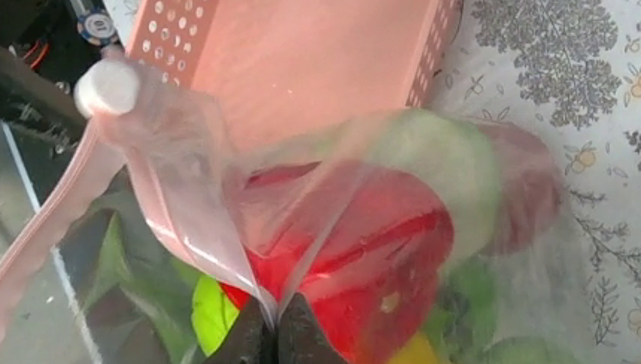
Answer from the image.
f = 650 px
### Distance, pixel [458, 106] to pixel [561, 218]?
[A] 0.491 meters
[B] 0.105 meters
[C] 0.294 meters
[D] 0.176 meters
B

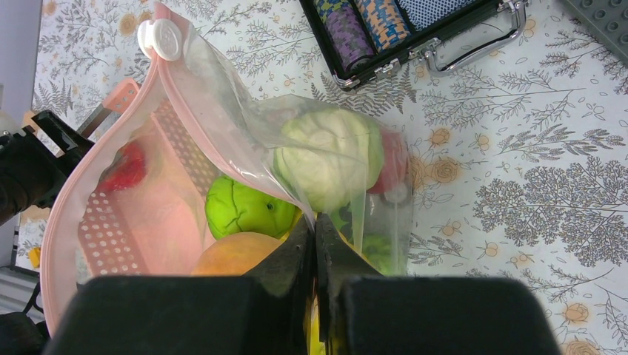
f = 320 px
### Distance, pixel [556, 162] to pixel [443, 78]?
[A] 0.091 meters
[B] 0.147 meters
[C] 0.238 meters
B

